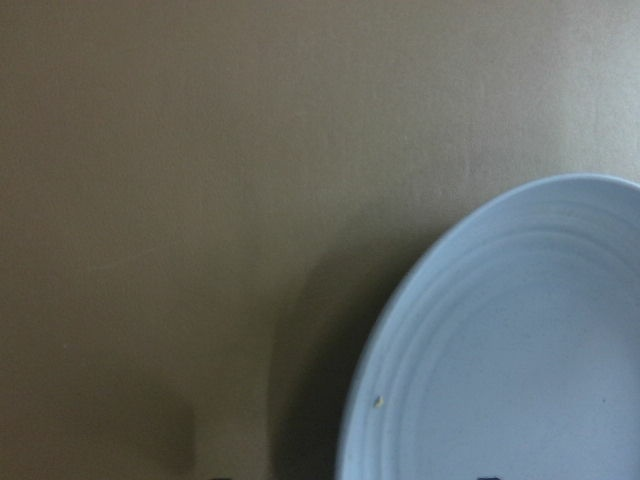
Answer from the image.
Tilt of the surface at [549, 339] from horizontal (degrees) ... 2
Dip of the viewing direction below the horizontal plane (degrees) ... 69
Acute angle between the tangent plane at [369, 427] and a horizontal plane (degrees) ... 23
